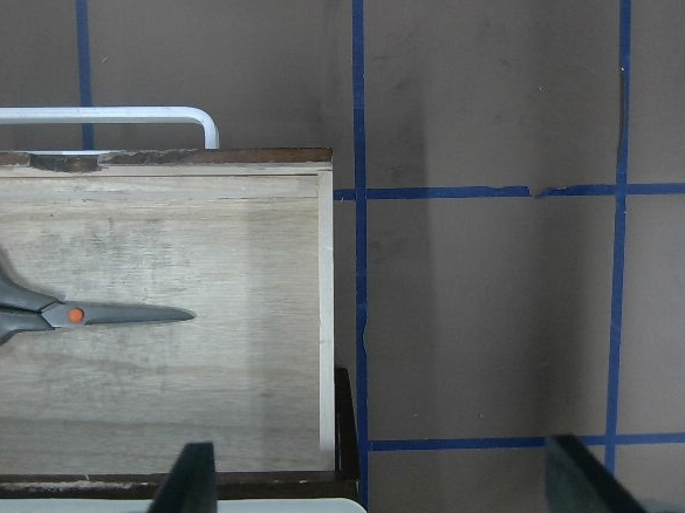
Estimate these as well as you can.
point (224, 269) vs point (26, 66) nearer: Point (224, 269)
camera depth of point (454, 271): 50.3 centimetres
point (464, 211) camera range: 49.7 centimetres
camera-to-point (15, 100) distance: 48.1 centimetres
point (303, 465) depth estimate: 38.4 centimetres
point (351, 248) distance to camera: 49.9 centimetres
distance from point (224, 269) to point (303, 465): 14.9 centimetres
